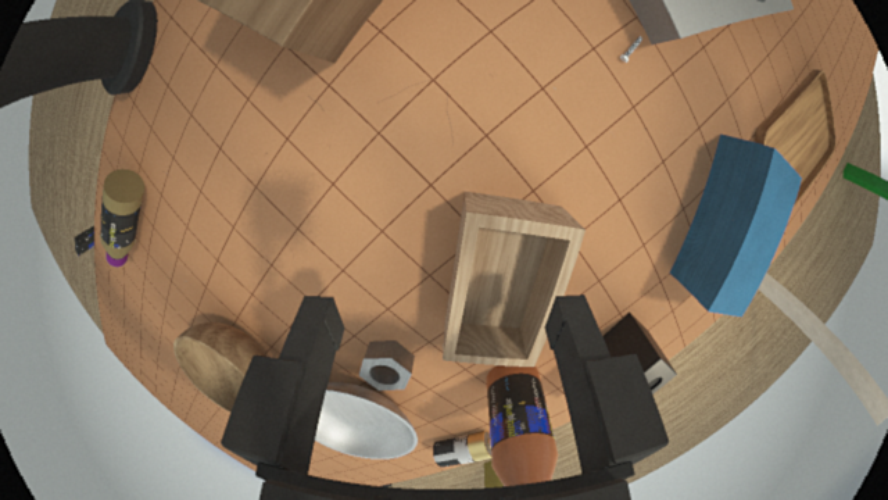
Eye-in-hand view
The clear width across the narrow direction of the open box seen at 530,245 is 0.05 meters.
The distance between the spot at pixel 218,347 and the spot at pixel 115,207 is 0.16 meters.
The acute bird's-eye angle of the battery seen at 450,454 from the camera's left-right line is 28 degrees.
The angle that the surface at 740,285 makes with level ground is 0 degrees.
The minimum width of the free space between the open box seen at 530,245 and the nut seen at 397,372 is 0.04 meters.
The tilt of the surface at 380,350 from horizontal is 90 degrees.
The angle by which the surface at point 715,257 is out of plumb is 0 degrees.
